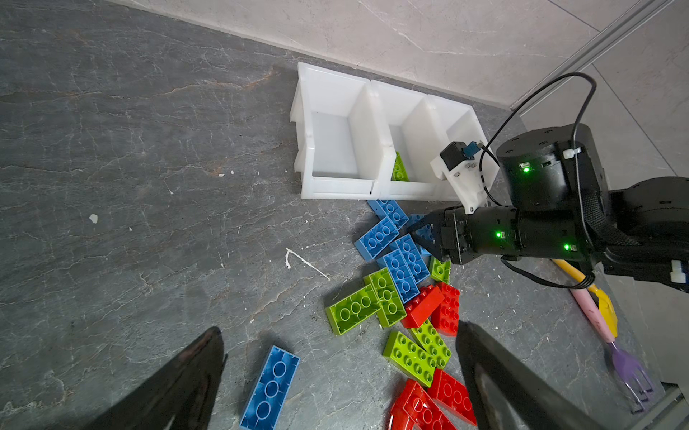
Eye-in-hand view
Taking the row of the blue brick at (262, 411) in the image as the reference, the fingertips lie above it.
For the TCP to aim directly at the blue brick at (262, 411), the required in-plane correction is 7.6 centimeters to the left and 17.8 centimeters down.
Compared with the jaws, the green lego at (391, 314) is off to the right.
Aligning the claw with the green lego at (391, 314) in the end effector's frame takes 6.5 centimeters to the right and 17.5 centimeters down.
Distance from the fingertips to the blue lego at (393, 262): 26.7 centimeters.
